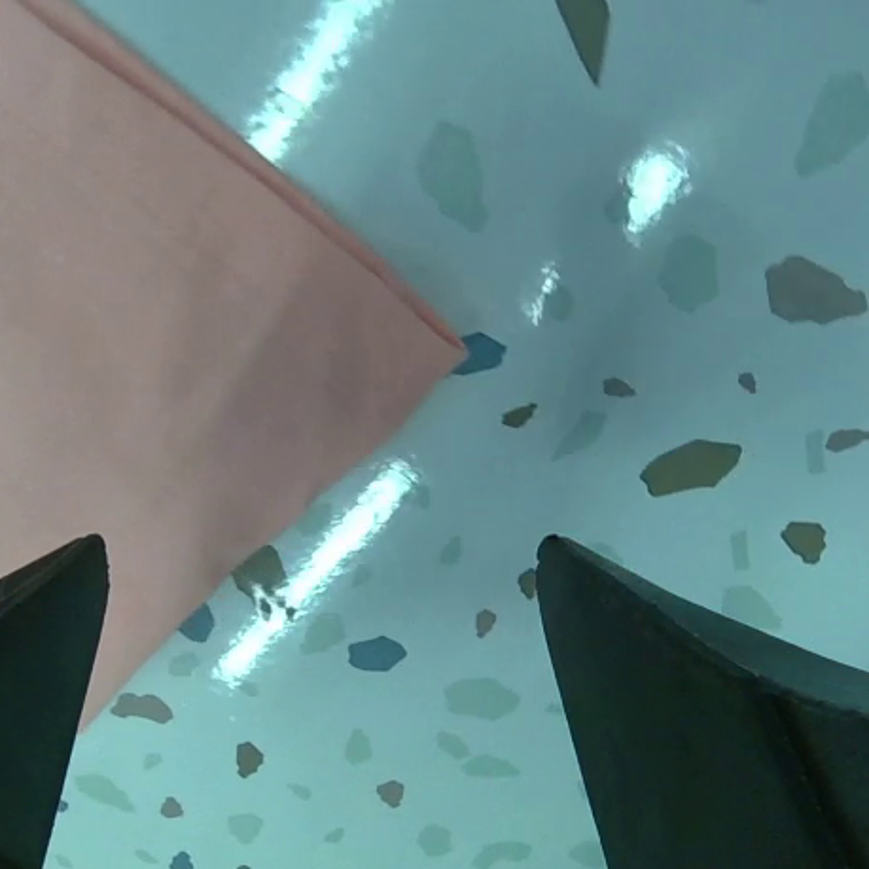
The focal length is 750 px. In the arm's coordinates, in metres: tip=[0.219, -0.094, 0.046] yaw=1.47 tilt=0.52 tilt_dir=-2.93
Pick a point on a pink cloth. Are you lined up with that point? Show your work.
Pink cloth: at (23, 313)
Where the gripper would land: (347, 485)
Offset right in the image ≈ -0.076 m
Offset up in the image ≈ 0.041 m
Image right, in the arm's axes = (cos(yaw), sin(yaw)) = (cos(1.47), sin(1.47)) = (0.101, 0.995)
Image up, in the arm's axes = (-sin(yaw), cos(yaw)) = (-0.995, 0.101)
Move = offset right · image right + offset up · image up = -0.076 · (0.101, 0.995) + 0.041 · (-0.995, 0.101) = (-0.048, -0.071) m
Goal = tip + move = (0.219, -0.094) + (-0.048, -0.071) = (0.171, -0.165) m
Length of the move = √((-0.048)² + (-0.071)²) = 0.086 m
Lined up (within 0.02 m)? 0.086 ≥ 0.02, so no
